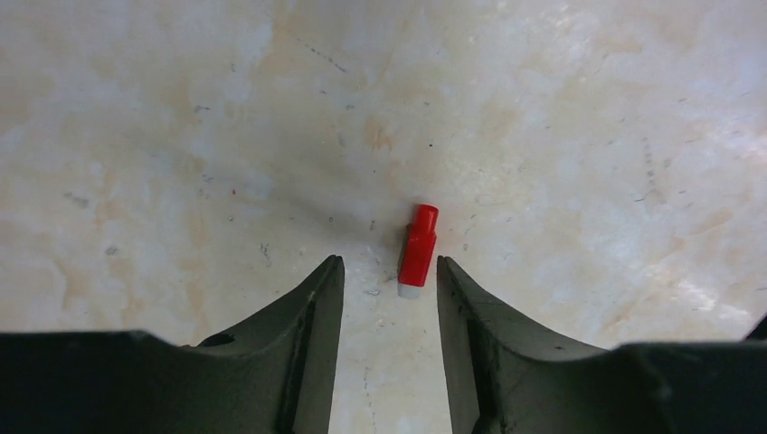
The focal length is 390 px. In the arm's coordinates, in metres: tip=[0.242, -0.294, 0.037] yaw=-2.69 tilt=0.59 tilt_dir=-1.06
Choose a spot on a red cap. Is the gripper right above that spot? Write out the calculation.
Red cap: at (421, 235)
Where the gripper would land: (392, 244)
Gap right in the picture ≈ 0.012 m
Gap up in the picture ≈ 0.007 m
Picture right, in the arm's axes = (cos(yaw), sin(yaw)) = (cos(-2.69), sin(-2.69)) = (-0.900, -0.436)
Picture up, in the arm's axes = (-sin(yaw), cos(yaw)) = (0.436, -0.900)
Move = gap right · picture right + gap up · picture up = 0.012 · (-0.900, -0.436) + 0.007 · (0.436, -0.900) = (-0.008, -0.012) m
New position = tip + move = (0.242, -0.294) + (-0.008, -0.012) = (0.234, -0.306) m
Distance to move = √((-0.008)² + (-0.012)²) = 0.014 m
Lined up (within 0.02 m)? 0.014 < 0.02, so yes
